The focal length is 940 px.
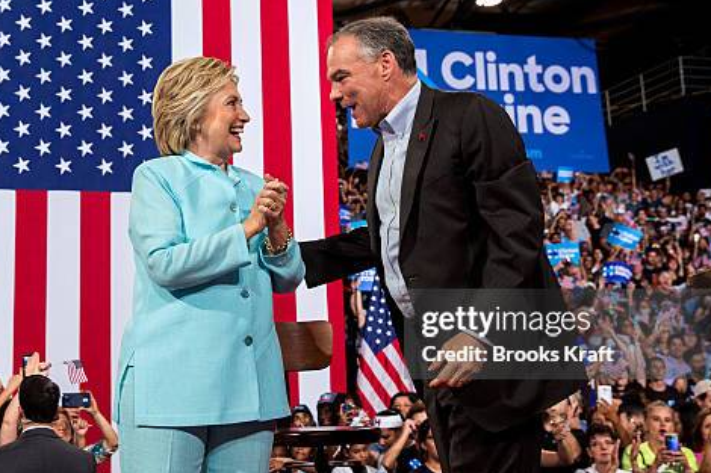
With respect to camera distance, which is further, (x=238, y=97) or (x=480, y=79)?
(x=480, y=79)

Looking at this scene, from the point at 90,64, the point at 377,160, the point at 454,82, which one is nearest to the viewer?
the point at 377,160

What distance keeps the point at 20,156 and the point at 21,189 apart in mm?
150

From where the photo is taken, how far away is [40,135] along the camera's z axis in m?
4.20

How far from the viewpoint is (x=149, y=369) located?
5.35 ft

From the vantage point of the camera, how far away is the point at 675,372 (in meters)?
6.66

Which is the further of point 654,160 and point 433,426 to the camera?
point 654,160

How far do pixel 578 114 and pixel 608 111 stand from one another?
3783 mm

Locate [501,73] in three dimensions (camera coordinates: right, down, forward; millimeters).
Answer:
(1363, -1528, 8853)

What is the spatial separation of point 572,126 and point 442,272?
742cm

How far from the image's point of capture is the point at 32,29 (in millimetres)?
4306

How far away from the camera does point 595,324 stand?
72.7 inches

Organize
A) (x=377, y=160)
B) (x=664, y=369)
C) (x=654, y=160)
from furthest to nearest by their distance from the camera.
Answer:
(x=654, y=160) > (x=664, y=369) > (x=377, y=160)

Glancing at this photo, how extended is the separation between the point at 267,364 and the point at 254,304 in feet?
0.38

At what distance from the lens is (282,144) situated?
442cm

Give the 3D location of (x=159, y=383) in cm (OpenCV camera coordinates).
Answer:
(-34, 25, 162)

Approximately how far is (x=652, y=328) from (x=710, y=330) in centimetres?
213

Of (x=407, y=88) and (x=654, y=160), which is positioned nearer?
(x=407, y=88)

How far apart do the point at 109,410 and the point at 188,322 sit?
8.46ft

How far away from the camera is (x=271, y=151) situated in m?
4.39

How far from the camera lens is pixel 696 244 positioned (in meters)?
9.43

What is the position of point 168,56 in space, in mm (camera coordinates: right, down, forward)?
(-890, -858, 4454)

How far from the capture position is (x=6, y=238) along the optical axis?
4098 millimetres
